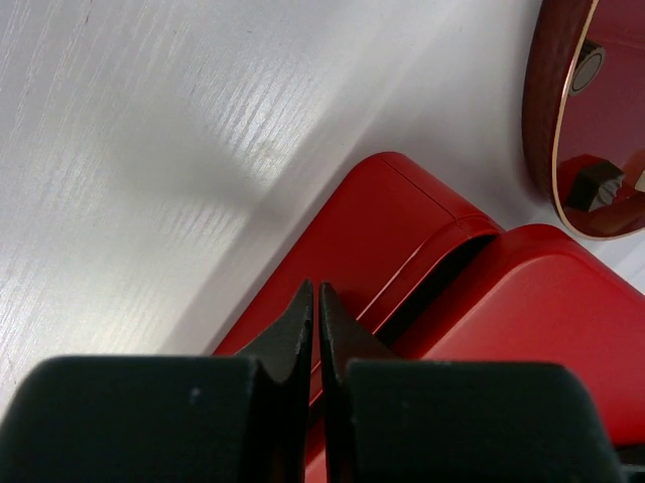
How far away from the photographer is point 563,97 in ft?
0.524

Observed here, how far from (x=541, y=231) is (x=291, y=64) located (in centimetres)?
10.3

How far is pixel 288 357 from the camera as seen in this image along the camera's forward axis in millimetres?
80

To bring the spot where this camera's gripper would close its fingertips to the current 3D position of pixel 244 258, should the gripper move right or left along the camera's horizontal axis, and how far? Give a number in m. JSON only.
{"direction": "left", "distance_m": 0.030}

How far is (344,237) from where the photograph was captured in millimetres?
156

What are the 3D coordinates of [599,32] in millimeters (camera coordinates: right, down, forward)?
(127, -97, 180)

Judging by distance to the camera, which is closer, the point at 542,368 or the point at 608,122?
the point at 542,368

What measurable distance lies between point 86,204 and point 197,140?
0.133 feet

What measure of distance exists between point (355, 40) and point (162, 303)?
0.124 meters

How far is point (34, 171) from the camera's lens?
0.113m

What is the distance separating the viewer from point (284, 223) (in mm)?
166

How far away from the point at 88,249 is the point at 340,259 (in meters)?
0.089

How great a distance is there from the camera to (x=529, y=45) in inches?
6.73

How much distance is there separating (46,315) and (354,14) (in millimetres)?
150

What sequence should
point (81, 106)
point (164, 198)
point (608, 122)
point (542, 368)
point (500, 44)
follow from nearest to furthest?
point (542, 368), point (81, 106), point (164, 198), point (500, 44), point (608, 122)

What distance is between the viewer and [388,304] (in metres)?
0.135

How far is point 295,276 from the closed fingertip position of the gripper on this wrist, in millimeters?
21

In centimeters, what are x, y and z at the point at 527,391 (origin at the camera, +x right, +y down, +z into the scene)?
(1.7, 1.2, 3.3)

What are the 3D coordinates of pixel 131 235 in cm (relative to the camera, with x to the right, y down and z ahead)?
(-6.7, -0.3, 13.8)

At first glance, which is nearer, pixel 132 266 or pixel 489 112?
pixel 132 266

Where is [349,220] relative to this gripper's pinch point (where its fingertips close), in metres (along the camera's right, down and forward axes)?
(0.014, -0.027, 0.008)

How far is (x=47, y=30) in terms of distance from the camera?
0.320ft

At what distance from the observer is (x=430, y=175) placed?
156 mm

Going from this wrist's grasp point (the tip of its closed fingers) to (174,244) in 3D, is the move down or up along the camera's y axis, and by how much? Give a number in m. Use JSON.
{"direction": "up", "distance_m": 0.018}

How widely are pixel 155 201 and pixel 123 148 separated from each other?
0.069 ft

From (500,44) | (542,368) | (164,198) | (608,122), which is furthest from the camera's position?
(608,122)
